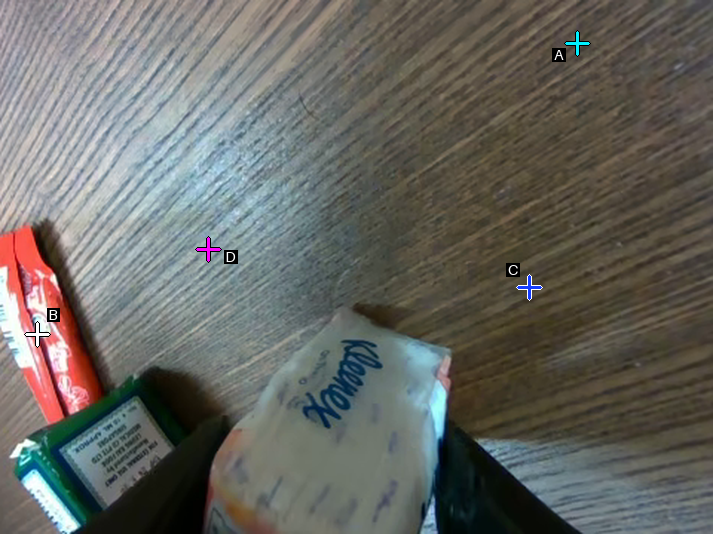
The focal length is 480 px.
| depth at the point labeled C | 9 cm. |
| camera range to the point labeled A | 7 cm. |
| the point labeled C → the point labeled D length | 7 cm. |
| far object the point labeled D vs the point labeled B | The point labeled B. |
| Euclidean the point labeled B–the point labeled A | 16 cm. |
